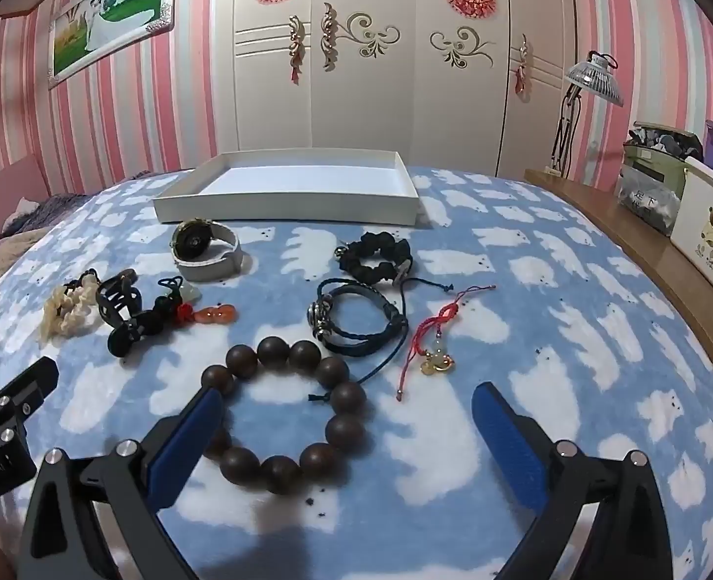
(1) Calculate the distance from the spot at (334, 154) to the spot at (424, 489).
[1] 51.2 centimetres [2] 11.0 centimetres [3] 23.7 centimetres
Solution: [1]
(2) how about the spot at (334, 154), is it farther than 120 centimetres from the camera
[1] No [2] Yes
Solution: [1]
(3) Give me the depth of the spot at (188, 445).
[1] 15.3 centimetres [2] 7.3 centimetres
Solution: [2]
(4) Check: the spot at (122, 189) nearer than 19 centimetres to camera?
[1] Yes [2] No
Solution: [2]
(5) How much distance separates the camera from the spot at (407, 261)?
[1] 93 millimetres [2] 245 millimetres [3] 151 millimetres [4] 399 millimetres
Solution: [2]
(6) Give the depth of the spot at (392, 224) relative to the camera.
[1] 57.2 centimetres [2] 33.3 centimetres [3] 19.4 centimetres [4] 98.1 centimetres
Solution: [2]
